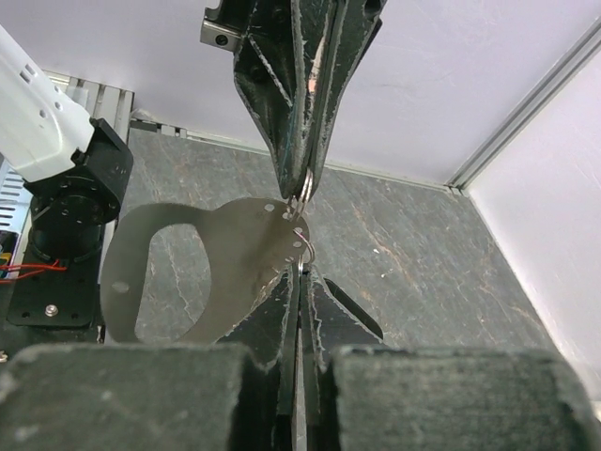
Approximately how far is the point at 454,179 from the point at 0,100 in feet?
2.864

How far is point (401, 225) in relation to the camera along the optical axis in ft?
2.364

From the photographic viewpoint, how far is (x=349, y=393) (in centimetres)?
3.1

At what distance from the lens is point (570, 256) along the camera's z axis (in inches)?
28.17

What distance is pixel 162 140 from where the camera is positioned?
0.615m

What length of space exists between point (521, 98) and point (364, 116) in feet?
1.054

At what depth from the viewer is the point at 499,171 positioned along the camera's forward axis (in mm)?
868

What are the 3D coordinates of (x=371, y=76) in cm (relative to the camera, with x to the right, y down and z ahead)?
(12.4, -25.9, 70.6)

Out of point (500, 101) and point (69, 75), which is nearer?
point (69, 75)

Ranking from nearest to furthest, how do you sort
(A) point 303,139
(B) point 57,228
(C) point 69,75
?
(A) point 303,139 < (B) point 57,228 < (C) point 69,75

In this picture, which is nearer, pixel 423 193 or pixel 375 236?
pixel 375 236

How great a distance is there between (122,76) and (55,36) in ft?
0.318

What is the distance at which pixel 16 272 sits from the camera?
1.302 feet

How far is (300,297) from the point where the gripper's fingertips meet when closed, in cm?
3.9

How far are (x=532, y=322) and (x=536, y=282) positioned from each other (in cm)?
9.8

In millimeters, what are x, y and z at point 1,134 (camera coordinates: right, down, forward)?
(-225, -68, 305)

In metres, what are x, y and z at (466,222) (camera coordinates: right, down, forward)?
(0.339, -0.007, 0.823)

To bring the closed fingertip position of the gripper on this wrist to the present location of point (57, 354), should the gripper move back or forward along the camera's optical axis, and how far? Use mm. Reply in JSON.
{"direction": "back", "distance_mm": 116}

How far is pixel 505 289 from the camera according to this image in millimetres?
730

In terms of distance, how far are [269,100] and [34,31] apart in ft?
1.808

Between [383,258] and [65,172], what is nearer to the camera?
[65,172]

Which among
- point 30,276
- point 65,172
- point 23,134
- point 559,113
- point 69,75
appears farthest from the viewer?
point 559,113

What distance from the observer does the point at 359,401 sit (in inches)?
1.20

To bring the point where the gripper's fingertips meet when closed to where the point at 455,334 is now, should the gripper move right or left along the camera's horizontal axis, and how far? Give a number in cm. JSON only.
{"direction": "right", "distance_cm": 23.3}

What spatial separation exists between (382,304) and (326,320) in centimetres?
50.9

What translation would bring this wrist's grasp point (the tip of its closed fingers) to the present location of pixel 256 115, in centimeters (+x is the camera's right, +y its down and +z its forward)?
(-2.1, -6.9, 4.1)

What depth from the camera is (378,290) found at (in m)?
0.595
